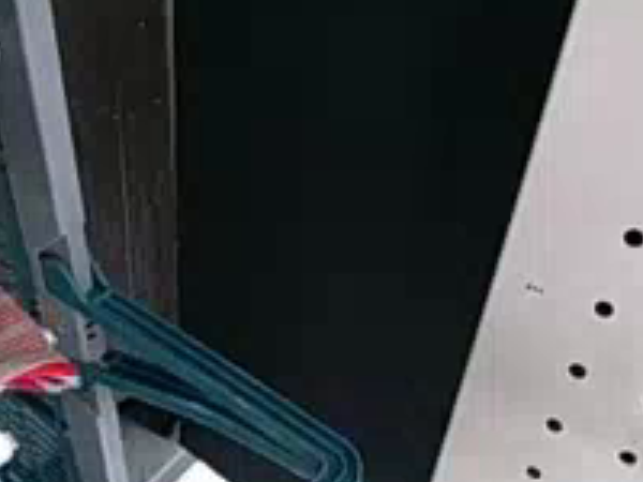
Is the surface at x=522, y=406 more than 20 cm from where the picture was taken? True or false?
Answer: True
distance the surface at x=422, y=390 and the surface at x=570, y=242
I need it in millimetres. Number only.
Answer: 198
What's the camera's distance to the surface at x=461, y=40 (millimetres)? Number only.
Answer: 317
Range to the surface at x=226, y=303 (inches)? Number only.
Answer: 19.8
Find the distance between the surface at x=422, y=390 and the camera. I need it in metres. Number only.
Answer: 0.413
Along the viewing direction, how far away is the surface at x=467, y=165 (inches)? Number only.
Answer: 13.3
